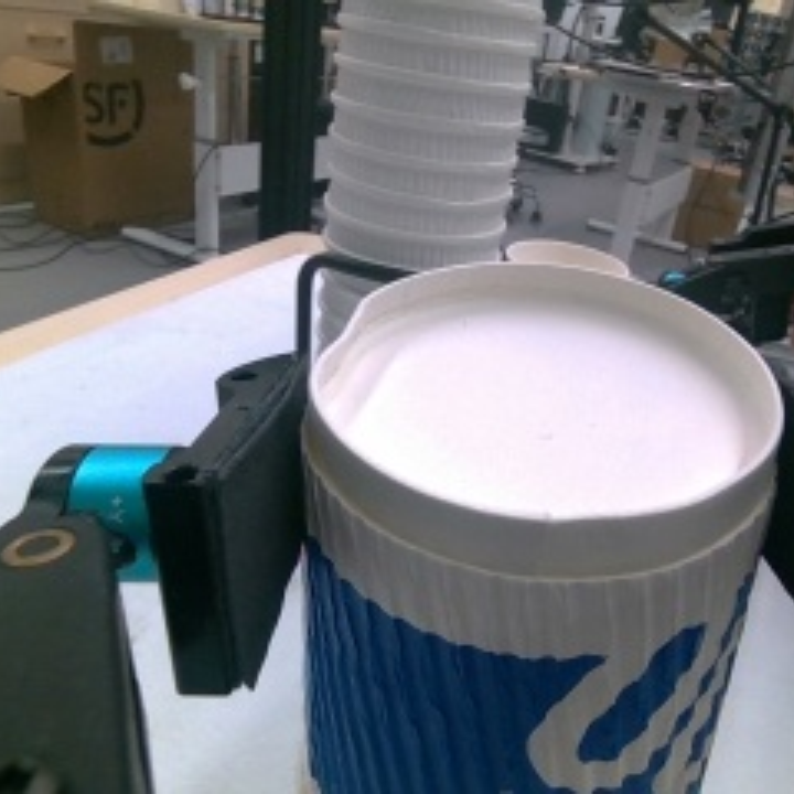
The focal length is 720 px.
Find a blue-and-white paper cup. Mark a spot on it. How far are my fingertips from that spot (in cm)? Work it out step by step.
Where the fingertips would meet: at (526, 436), depth ~ 11.2 cm
Blue-and-white paper cup: at (544, 421), depth ~ 9.2 cm
Ahead = object depth - fingertip depth = 9.2 - 11.2 = -2.0 cm
Right of the fingertips ~ 0.0 cm
Down from the fingertips ~ -0.3 cm
Total distance = sqrt(ahead**2 + right**2 + down**2) = sqrt((-2.0)**2 + 0.0**2 + (-0.3)**2) = 2.0 cm
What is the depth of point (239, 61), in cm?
222.1
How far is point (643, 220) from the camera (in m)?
2.816
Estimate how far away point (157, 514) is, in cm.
7.3
